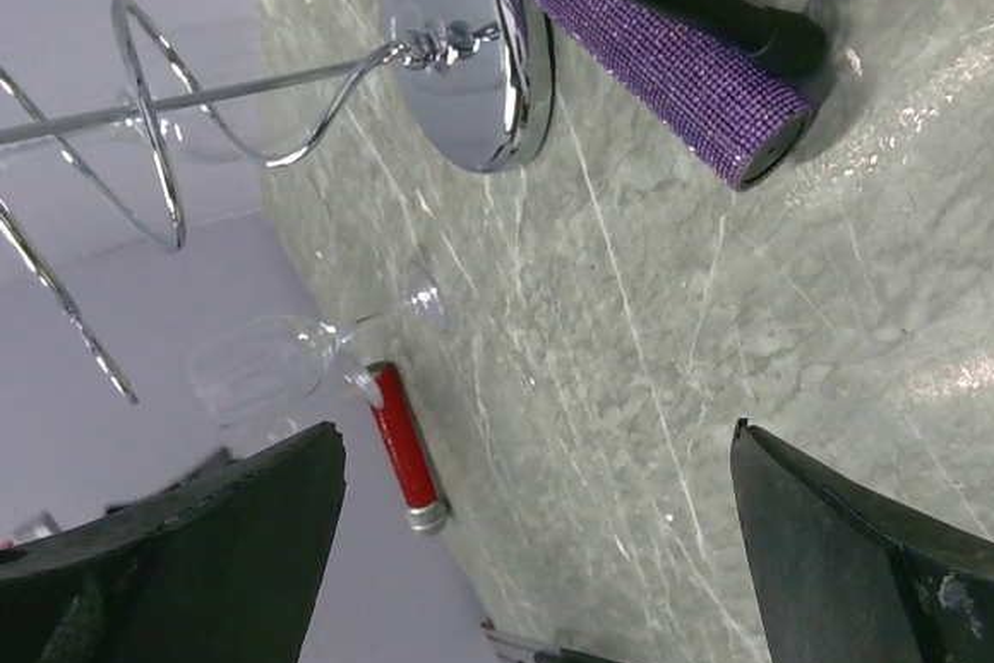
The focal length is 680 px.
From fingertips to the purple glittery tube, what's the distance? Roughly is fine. About 0.13 m straight-line.
